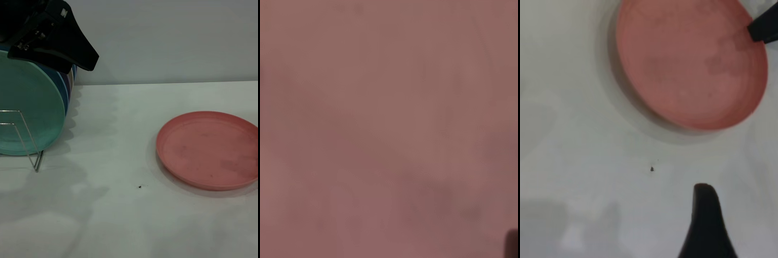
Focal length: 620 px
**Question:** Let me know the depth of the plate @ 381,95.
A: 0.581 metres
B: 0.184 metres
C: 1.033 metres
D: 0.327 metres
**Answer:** B

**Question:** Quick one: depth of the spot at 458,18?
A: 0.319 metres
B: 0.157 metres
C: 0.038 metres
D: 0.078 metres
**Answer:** B

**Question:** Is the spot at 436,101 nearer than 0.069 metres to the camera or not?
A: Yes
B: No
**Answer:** B

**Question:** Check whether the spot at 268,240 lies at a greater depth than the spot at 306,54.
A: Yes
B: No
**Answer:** A

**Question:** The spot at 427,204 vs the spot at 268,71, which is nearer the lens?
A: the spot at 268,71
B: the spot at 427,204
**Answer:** B

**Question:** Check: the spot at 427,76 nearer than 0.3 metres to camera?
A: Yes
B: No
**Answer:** A

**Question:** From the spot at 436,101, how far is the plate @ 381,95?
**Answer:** 0.021 metres

